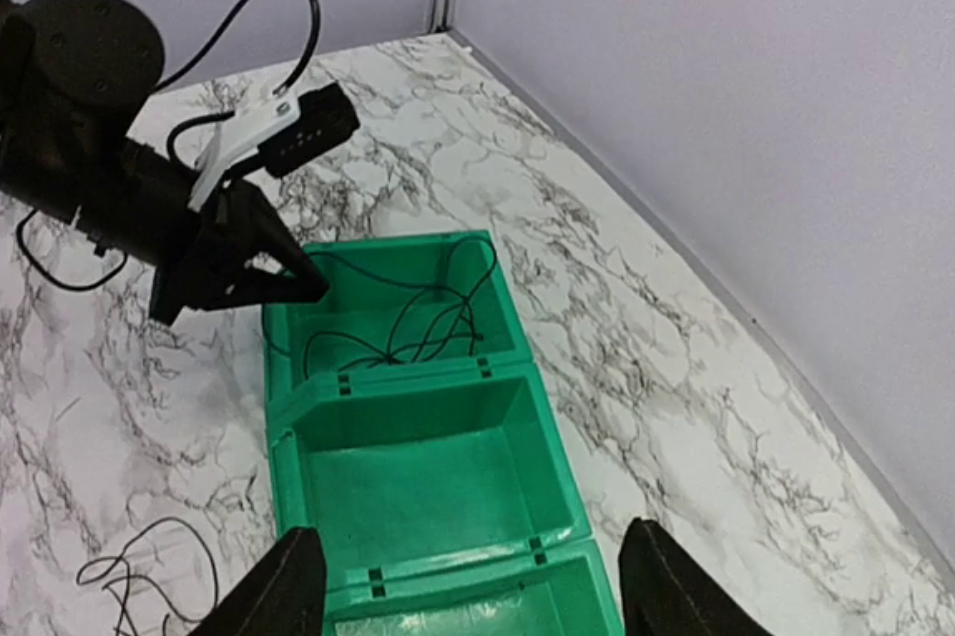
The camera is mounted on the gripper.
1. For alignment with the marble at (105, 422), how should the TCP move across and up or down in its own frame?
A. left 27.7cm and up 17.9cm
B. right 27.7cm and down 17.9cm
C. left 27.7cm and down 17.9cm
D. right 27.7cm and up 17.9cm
C
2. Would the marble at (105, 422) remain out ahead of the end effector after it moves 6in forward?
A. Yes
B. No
A
